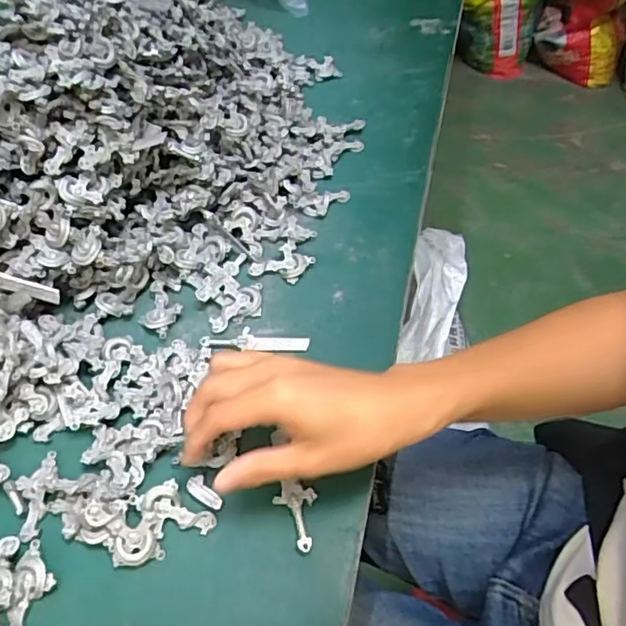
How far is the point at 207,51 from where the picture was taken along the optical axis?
1.691 ft

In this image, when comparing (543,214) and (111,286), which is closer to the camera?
(111,286)

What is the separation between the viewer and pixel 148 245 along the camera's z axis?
42.7cm

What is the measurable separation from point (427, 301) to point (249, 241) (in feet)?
1.696

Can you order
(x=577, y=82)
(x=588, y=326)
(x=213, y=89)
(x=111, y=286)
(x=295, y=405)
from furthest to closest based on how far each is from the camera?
(x=577, y=82)
(x=213, y=89)
(x=111, y=286)
(x=588, y=326)
(x=295, y=405)

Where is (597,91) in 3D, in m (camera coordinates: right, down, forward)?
(0.990, -0.775, 2.025)

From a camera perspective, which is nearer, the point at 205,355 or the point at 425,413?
the point at 425,413

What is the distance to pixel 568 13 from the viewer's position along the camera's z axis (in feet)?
6.028

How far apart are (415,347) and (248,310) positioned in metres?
0.494

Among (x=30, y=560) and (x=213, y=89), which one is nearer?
(x=30, y=560)

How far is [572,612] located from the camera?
39.3cm

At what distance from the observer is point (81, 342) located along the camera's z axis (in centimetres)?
40.6

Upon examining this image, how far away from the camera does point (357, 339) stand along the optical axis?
0.426m

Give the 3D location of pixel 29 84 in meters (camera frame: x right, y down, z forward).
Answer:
(-0.192, -0.155, 0.379)

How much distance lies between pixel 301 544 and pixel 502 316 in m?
1.159

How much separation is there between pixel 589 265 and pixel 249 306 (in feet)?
4.334

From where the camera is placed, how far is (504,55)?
197.4 cm

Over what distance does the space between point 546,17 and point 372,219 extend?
1763 mm

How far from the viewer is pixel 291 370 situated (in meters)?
0.315

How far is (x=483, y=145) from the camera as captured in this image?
1753mm

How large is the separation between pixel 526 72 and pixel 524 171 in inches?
23.22

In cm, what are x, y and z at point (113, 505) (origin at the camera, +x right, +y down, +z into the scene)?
(-11.7, 11.3, 33.9)

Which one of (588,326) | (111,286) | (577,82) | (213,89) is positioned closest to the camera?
(588,326)
